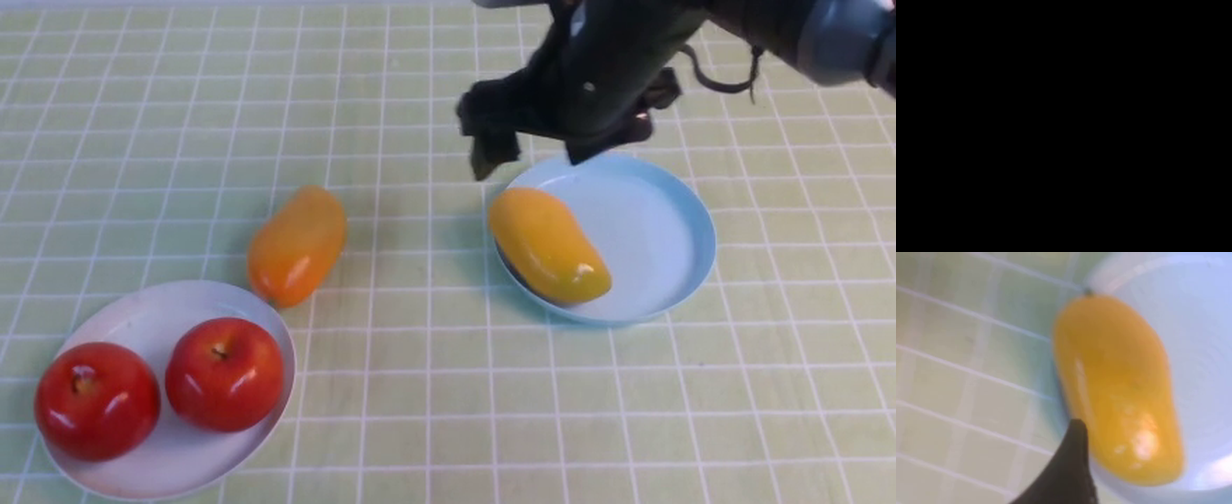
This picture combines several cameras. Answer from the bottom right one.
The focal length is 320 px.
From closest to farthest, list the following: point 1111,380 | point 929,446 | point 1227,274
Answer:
point 1111,380 < point 1227,274 < point 929,446

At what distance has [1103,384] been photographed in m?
0.181

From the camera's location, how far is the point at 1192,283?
22.9 centimetres

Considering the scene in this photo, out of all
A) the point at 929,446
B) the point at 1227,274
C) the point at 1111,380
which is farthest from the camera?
the point at 929,446

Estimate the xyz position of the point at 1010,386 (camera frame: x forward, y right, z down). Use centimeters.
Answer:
(24.7, -4.1, 0.1)

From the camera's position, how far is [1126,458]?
183mm

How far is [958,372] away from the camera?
9.81 inches

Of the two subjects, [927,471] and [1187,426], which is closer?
[1187,426]

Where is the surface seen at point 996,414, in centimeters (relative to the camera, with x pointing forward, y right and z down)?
(25.0, -5.2, 2.4)

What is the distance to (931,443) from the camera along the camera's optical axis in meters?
0.256

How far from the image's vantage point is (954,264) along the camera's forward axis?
0.240 m

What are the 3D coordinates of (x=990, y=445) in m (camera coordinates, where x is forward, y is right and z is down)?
(0.253, -0.057, 0.048)

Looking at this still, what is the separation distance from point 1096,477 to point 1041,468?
0.143 feet

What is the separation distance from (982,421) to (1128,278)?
154 mm

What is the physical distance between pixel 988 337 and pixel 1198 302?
0.156m

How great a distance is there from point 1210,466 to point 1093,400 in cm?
11.6

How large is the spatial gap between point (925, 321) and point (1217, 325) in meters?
0.218

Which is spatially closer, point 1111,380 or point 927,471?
point 1111,380

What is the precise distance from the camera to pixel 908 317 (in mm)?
248

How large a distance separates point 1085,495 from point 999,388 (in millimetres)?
182

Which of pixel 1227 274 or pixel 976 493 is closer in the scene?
pixel 1227 274

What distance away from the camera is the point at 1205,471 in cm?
23.5

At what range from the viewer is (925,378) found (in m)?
0.252
